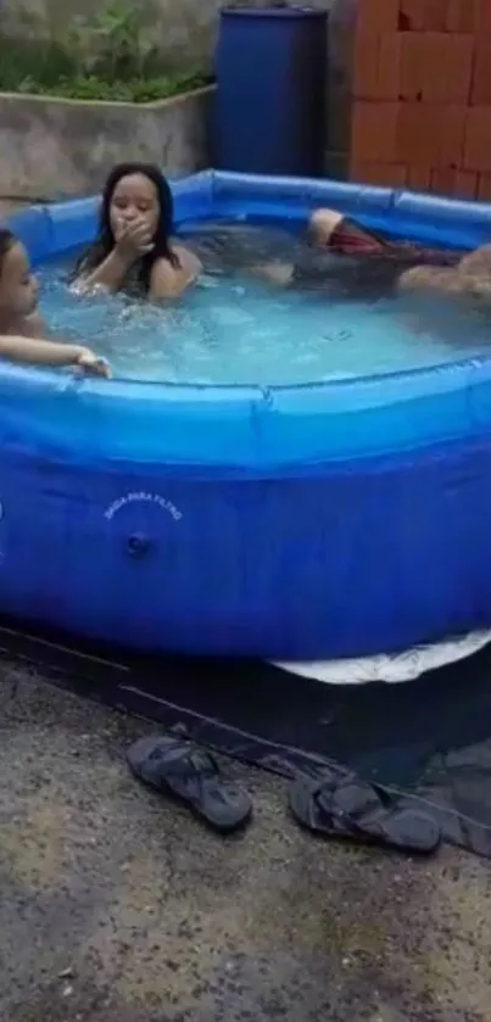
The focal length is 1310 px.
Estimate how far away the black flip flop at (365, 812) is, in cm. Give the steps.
Edge pixels: (288, 798), (440, 828)
Real size: about 32.4 cm
Size in the image = sqrt((440 - 288)^2 + (828 - 798)^2) = 155 px
Distance = focal length * real size / size in the image = 1310 * 32.4 / 155 = 273.8 cm
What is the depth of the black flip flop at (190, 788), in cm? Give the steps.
Edge pixels: (132, 743), (250, 820)
Real size: about 30.8 cm
Size in the image = sqrt((250 - 132)^2 + (820 - 743)^2) = 141 px
Distance = focal length * real size / size in the image = 1310 * 30.8 / 141 = 286.2 cm
